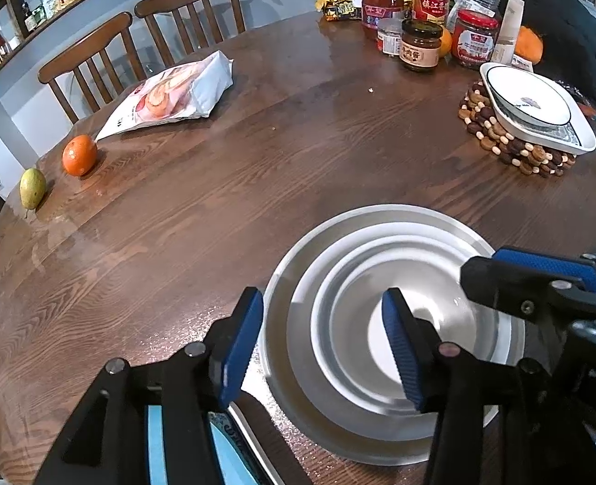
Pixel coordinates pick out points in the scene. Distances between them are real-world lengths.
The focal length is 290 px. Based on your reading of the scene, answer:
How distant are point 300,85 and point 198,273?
0.27 meters

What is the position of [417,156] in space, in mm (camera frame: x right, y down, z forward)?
(115, -83, 250)

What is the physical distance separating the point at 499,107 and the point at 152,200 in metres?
0.38

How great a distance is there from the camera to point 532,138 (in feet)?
0.64

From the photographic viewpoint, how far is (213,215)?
0.825 feet

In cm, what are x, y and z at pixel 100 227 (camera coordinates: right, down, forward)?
(-23.0, -1.2, 27.2)

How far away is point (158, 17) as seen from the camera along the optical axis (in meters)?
0.78

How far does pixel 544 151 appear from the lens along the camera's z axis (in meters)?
0.20

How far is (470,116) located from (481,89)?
45 millimetres

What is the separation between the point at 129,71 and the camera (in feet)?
2.97

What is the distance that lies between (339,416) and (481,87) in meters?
0.36

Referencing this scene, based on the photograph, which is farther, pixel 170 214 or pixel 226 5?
pixel 226 5

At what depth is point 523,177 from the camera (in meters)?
0.22

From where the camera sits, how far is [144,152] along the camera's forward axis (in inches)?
12.69

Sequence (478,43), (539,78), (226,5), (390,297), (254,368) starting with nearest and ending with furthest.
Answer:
(390,297) → (254,368) → (539,78) → (478,43) → (226,5)

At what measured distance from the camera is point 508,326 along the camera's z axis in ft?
0.36

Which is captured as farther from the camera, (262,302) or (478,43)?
(478,43)

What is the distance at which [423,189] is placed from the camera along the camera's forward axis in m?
0.23

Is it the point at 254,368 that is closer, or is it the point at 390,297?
the point at 390,297

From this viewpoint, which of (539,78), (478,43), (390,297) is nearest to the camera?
(390,297)

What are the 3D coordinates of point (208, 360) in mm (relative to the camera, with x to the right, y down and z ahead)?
(-27, 36, 78)

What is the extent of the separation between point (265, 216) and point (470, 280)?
6.93 inches

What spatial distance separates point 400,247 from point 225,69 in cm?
33.7
